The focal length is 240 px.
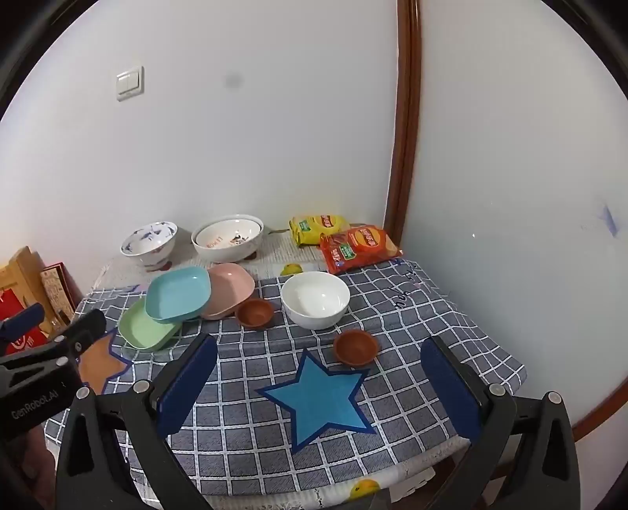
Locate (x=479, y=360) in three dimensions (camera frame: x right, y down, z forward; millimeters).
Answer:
(299, 174, 356)

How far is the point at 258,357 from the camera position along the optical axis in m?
0.370

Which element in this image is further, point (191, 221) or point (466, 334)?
point (191, 221)

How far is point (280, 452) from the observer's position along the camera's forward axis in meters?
0.247

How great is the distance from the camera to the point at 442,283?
646mm

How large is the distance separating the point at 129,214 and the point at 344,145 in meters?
0.699

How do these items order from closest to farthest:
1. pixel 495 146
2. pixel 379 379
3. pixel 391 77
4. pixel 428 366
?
1. pixel 428 366
2. pixel 379 379
3. pixel 495 146
4. pixel 391 77

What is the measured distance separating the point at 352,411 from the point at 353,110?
0.736 m

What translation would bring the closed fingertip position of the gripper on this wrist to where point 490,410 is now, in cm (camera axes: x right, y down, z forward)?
(5.7, 1.2, -7.3)

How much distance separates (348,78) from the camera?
537 millimetres

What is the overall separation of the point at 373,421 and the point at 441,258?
0.512m

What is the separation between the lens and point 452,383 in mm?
77

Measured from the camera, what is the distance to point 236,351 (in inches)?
14.32

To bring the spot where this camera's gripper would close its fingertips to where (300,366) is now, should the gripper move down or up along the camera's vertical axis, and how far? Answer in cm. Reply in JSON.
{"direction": "down", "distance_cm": 12.2}

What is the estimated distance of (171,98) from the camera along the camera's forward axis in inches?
17.06

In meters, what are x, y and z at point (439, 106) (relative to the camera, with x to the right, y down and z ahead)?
(0.331, -0.444, 0.500)

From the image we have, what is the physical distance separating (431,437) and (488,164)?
54.6 cm

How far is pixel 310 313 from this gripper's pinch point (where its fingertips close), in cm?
33.0

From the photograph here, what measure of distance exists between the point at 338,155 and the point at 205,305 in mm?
559

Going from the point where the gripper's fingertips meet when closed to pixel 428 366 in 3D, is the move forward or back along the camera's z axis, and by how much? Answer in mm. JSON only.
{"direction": "back", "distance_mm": 29}

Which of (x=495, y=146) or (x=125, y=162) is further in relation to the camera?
(x=125, y=162)

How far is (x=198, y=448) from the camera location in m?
0.230

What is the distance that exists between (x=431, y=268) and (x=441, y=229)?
0.439 ft

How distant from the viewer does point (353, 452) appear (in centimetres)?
24.9

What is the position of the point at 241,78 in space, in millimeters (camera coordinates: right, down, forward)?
(-204, -498, 467)

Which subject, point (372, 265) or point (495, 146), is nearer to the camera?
point (495, 146)

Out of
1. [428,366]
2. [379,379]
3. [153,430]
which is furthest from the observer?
[379,379]
